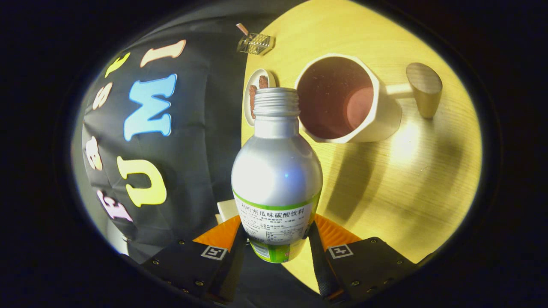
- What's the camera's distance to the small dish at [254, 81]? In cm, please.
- 44.2 cm.
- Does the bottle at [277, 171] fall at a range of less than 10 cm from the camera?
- Yes.
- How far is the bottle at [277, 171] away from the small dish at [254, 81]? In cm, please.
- 50.7 cm.
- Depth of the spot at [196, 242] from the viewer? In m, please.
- 0.070 m.
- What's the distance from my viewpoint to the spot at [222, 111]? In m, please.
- 0.612 m.
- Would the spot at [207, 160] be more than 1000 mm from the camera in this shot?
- No.
